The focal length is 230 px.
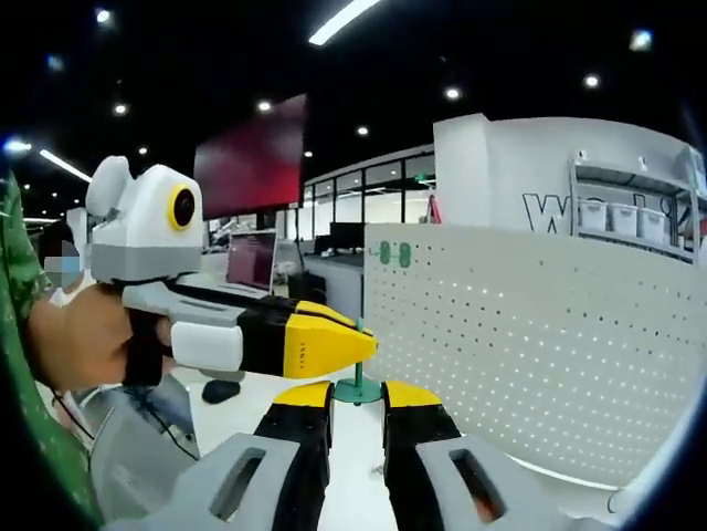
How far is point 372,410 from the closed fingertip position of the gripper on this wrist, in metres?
0.376

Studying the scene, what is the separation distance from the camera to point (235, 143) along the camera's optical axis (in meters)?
0.631

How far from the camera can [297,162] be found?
556mm

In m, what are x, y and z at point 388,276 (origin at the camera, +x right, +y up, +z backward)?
(0.059, -0.004, -0.448)

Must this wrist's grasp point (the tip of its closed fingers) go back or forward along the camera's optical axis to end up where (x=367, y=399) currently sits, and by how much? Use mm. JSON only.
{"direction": "back", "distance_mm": 29}

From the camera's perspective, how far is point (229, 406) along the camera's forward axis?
39.3 centimetres

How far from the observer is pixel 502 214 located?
7.369 ft

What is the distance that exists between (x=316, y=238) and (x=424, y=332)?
8.991 feet

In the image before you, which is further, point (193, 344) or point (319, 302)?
point (319, 302)

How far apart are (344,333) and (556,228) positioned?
271.7 cm

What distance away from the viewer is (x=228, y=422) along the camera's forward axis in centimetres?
34.8

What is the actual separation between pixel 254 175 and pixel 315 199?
5.176 metres

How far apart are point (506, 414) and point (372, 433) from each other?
0.793 ft

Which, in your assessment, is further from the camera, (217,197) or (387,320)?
(217,197)

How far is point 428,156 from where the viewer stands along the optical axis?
3.428 m

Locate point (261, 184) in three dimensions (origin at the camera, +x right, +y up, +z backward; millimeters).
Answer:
(-283, 264, -612)

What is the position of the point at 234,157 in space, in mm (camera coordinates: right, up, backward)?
(-414, 393, -640)

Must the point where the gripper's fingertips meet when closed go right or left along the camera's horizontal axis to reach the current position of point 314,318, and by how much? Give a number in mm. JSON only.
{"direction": "left", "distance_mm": 32}

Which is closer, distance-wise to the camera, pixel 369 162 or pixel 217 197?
pixel 217 197

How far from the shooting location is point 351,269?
2.382 metres

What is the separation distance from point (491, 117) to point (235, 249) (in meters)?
3.011

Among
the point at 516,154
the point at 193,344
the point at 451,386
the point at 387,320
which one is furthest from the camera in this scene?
the point at 516,154

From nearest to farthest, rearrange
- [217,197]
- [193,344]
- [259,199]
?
1. [193,344]
2. [259,199]
3. [217,197]

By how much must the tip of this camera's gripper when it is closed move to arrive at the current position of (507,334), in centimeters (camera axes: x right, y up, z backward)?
(19.8, -3.0, -14.2)

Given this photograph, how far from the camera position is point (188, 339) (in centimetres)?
7.2

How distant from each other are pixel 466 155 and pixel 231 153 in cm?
249.3

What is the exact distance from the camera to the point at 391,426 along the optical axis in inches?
2.56
